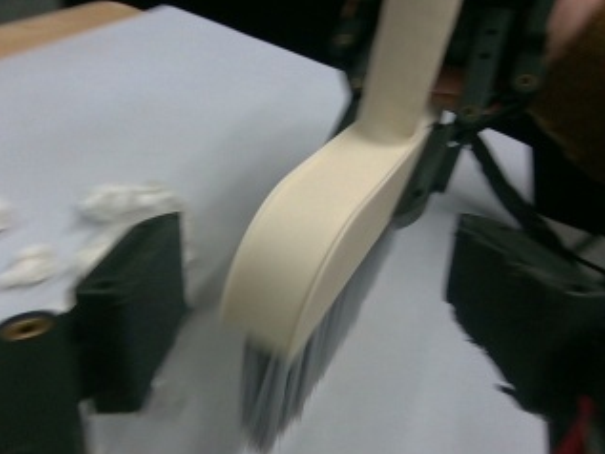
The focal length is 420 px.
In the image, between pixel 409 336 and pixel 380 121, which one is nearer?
pixel 380 121

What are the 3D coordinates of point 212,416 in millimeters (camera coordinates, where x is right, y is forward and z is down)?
(-42, 192, 90)

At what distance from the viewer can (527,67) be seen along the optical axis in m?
0.155

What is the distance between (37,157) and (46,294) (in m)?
0.126

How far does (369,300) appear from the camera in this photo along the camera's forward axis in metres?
0.269

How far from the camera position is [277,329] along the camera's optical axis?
9.6 cm

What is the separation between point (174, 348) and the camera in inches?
8.32

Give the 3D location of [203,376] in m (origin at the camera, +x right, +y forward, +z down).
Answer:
(-0.050, 0.205, 0.075)

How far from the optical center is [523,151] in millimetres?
490

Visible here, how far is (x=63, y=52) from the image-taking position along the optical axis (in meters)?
0.405

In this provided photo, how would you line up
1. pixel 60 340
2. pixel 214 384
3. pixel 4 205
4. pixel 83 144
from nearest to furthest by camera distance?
1. pixel 60 340
2. pixel 214 384
3. pixel 4 205
4. pixel 83 144

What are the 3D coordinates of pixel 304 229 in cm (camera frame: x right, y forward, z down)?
(0.0, 9.8, 0.1)

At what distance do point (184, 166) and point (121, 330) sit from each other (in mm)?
268

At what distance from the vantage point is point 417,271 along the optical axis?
300 millimetres

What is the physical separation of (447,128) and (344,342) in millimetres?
136

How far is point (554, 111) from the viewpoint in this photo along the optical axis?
0.906 feet

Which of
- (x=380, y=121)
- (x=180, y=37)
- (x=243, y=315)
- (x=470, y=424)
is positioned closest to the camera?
(x=243, y=315)

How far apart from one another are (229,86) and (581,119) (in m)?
0.313

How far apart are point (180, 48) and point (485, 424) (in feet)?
1.528

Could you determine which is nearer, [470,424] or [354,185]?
[354,185]

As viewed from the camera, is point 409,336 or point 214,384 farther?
point 409,336

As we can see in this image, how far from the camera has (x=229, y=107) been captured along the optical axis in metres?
0.403

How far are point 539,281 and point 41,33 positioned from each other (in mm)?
573
